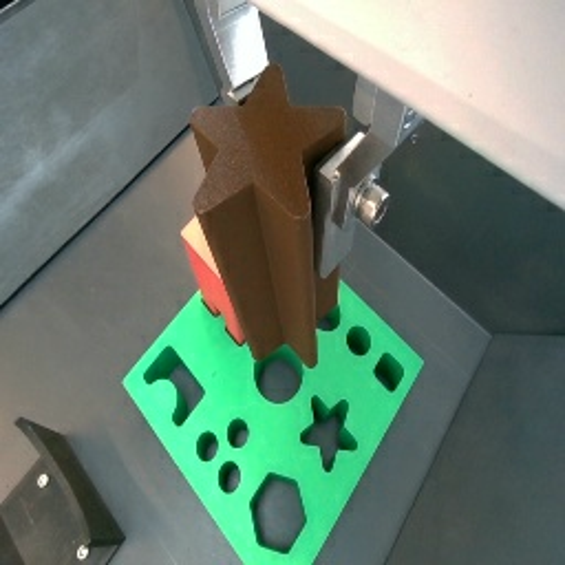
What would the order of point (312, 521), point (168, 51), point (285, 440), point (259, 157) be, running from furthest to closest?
point (168, 51), point (285, 440), point (312, 521), point (259, 157)

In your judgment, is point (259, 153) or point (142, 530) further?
point (142, 530)

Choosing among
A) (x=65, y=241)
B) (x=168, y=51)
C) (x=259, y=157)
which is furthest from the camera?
(x=168, y=51)

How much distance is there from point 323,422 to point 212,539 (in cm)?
14.8

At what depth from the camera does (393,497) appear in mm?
366

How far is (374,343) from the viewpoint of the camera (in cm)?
37.5

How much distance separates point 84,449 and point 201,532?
153 millimetres

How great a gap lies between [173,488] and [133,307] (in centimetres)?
17.9

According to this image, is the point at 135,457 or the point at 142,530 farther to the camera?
the point at 135,457

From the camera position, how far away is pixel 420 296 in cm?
44.8

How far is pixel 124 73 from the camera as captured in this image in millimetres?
505

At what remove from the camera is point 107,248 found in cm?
48.1

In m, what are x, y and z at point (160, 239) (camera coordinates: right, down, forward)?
(-0.164, -0.046, 0.486)

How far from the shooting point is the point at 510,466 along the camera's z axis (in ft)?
1.05

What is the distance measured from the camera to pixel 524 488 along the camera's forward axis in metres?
0.30

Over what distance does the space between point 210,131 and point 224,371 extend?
0.871 feet

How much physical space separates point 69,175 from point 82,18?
165mm

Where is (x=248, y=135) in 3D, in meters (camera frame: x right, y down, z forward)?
(-0.010, -0.039, 0.122)

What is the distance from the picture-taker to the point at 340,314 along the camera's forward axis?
0.39 meters

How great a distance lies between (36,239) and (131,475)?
274 mm

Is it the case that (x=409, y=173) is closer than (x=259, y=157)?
No

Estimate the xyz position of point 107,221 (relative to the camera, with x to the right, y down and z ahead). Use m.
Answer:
(-0.246, -0.066, 0.498)

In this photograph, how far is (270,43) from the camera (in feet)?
1.55
